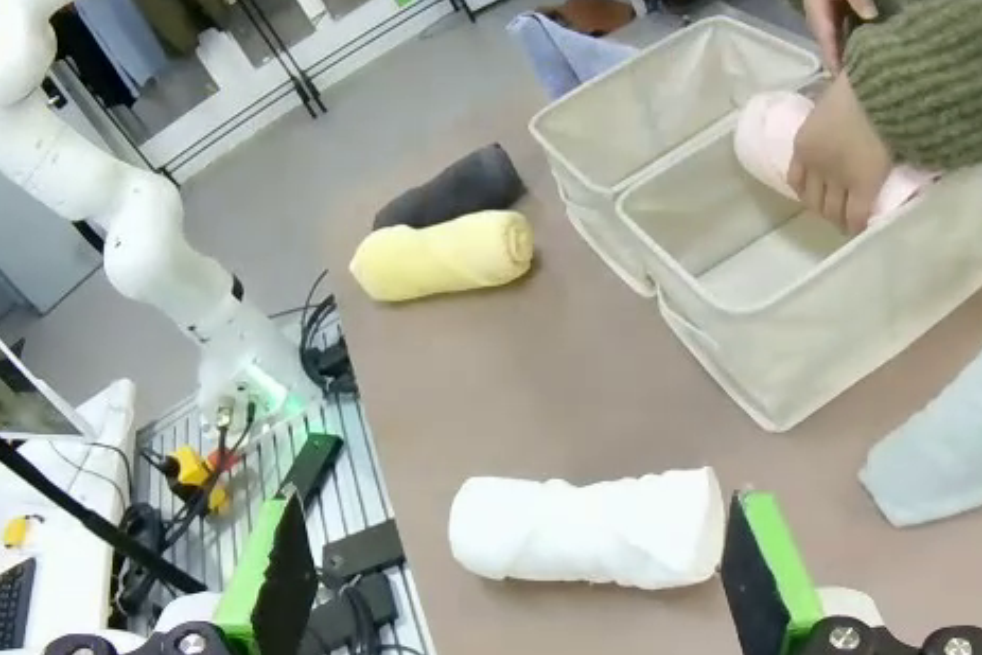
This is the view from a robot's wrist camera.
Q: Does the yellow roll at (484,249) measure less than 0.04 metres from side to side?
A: No
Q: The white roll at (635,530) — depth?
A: 0.521 metres
